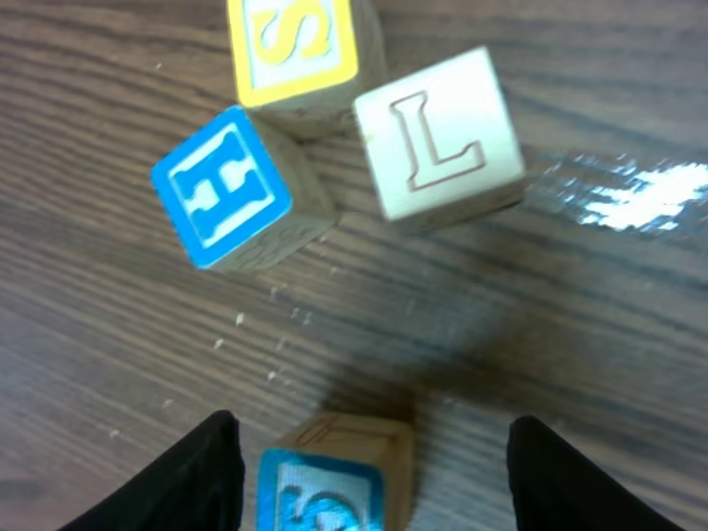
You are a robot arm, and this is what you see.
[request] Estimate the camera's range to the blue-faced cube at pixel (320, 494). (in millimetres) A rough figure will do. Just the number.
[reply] 92
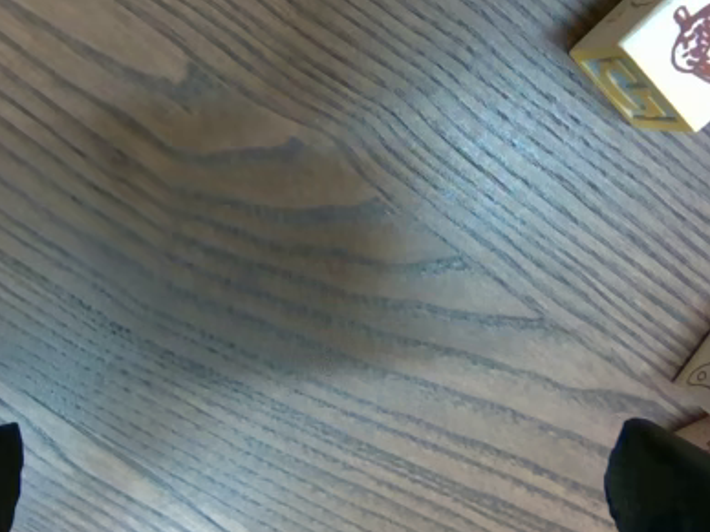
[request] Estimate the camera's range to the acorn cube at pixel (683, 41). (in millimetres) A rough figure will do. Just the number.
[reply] 146
